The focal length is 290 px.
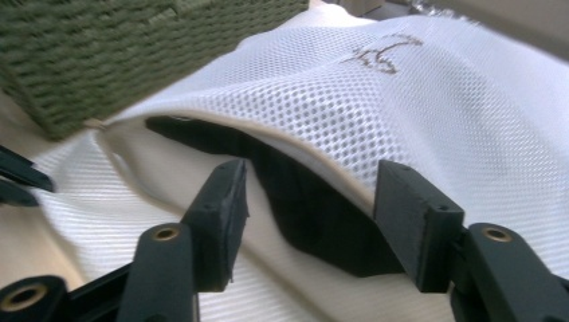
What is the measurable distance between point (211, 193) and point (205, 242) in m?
0.01

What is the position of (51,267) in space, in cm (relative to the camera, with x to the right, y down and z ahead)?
(-15.5, 7.1, 19.3)

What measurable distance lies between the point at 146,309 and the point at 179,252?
1.4 cm

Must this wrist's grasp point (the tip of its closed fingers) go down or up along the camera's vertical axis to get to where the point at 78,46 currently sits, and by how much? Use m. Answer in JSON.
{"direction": "up", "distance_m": 0.105}

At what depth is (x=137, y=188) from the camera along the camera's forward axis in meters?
0.22

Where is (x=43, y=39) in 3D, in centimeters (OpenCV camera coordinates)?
(-19.0, -9.6, 22.9)

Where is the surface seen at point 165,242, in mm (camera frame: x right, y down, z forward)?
(-26, 18, 65)

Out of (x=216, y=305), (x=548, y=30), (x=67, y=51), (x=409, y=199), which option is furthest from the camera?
(x=548, y=30)

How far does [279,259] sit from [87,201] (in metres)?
0.14

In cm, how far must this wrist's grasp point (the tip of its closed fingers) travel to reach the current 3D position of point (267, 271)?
10.7

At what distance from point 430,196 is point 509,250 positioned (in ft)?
0.07

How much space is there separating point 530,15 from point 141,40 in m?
1.49

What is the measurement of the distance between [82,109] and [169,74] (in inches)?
3.80

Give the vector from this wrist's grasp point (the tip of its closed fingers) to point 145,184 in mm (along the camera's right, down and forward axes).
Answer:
(-117, 12, 114)

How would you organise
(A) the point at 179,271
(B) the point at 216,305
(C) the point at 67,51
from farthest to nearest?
(C) the point at 67,51 → (B) the point at 216,305 → (A) the point at 179,271

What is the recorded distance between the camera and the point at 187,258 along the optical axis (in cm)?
6.0

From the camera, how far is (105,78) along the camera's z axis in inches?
11.04

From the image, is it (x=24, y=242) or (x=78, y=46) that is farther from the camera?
(x=78, y=46)

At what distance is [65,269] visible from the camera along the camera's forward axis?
193mm

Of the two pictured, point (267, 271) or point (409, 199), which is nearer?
point (409, 199)

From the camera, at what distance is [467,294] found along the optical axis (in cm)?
6.7

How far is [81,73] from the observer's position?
26.3 centimetres

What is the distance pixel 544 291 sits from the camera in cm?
5.1

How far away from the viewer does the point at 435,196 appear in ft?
0.25

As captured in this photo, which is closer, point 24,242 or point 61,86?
point 24,242

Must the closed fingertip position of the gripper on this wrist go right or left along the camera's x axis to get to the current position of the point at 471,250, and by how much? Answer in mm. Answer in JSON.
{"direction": "right", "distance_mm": 33}

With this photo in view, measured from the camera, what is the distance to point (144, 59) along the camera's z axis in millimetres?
300
